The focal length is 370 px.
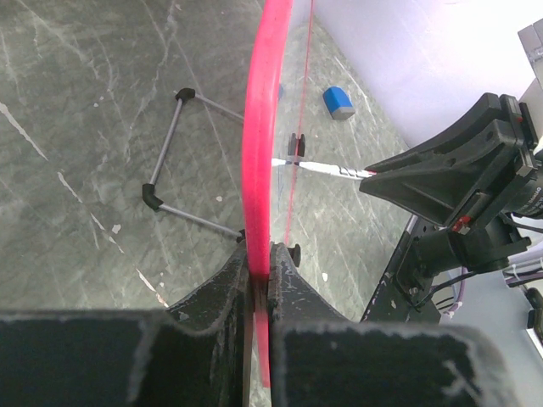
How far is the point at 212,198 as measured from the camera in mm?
380

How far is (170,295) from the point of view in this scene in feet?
1.024

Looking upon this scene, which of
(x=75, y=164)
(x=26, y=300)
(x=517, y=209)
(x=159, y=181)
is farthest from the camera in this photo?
(x=159, y=181)

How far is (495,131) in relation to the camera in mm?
244

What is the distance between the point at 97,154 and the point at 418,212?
0.284 m

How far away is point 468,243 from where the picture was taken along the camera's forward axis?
49.4 centimetres

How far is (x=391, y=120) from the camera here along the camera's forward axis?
80.0 cm

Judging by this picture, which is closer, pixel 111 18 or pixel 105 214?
pixel 105 214

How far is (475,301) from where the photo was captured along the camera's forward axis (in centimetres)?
66.2

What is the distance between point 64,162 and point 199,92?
0.594ft

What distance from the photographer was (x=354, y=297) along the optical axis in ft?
1.499

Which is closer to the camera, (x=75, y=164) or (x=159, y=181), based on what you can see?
(x=75, y=164)

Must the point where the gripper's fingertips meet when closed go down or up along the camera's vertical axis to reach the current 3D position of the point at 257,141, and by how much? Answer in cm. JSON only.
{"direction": "up", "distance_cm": 3.2}

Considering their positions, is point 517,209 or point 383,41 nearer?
point 517,209

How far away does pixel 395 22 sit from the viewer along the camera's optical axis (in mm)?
701

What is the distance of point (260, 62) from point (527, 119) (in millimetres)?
254

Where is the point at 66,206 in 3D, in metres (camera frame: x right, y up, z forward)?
(-0.160, -0.002, 0.288)

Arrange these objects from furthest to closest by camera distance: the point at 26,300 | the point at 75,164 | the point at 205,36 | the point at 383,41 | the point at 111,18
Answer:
the point at 383,41
the point at 205,36
the point at 111,18
the point at 75,164
the point at 26,300

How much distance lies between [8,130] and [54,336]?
0.318 meters

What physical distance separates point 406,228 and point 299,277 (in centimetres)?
54.8

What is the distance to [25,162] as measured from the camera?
0.283 meters

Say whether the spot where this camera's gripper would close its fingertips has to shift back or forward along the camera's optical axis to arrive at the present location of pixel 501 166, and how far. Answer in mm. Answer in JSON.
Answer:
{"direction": "forward", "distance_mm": 104}

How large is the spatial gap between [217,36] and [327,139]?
0.698 feet

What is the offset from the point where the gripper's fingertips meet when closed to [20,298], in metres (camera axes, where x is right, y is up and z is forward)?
(-0.166, -0.046, 0.098)

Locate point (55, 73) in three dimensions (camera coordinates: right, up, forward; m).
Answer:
(-0.191, 0.116, 0.326)

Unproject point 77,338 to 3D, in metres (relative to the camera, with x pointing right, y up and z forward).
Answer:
(-0.017, -0.012, 0.033)

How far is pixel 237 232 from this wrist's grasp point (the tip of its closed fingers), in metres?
0.232
